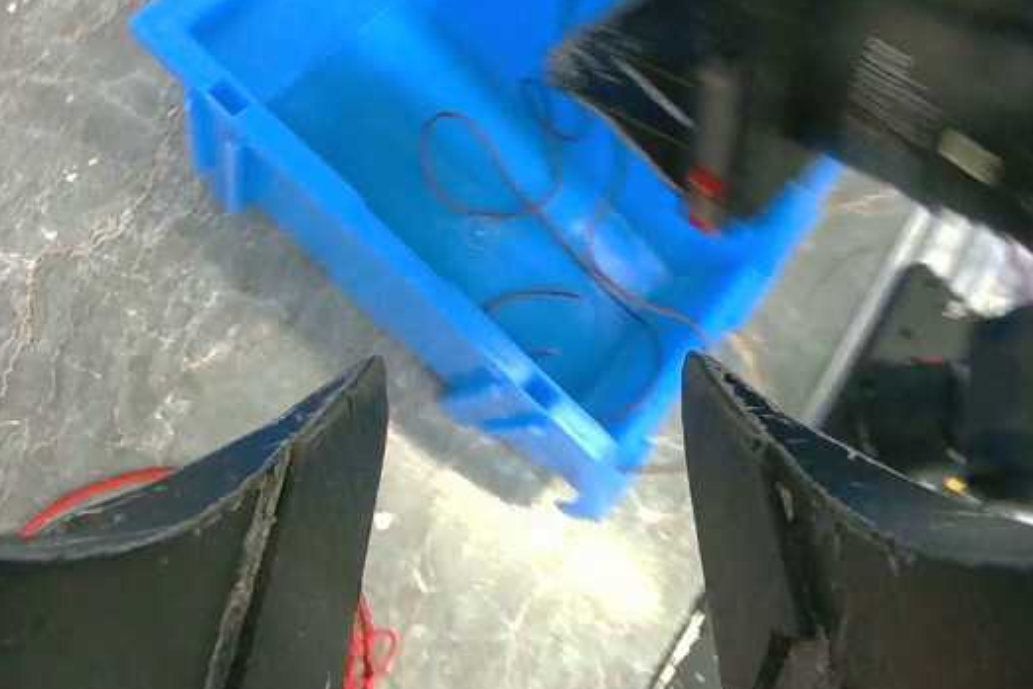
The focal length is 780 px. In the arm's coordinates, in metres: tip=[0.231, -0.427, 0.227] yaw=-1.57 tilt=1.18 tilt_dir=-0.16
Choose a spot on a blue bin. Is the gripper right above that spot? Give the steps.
Blue bin: at (397, 0)
Going straight down, the gripper lands at: (368, 449)
Offset right in the picture: about 0.000 m
Offset up in the picture: about 0.213 m
Picture right, in the arm's axes = (cos(yaw), sin(yaw)) = (cos(-1.57), sin(-1.57)) = (0.001, -1.000)
Picture up, in the arm's axes = (-sin(yaw), cos(yaw)) = (1.000, 0.001)
Move = offset right * picture right + offset up * picture up = 0.000 * (0.001, -1.000) + 0.213 * (1.000, 0.001) = (0.213, 0.000) m
New position = tip + move = (0.231, -0.427) + (0.213, 0.000) = (0.444, -0.427) m
Distance to move = sqrt(0.213^2 + 0.000^2) = 0.213 m
Lined up (within 0.02 m)? 0.213 >= 0.02, so no
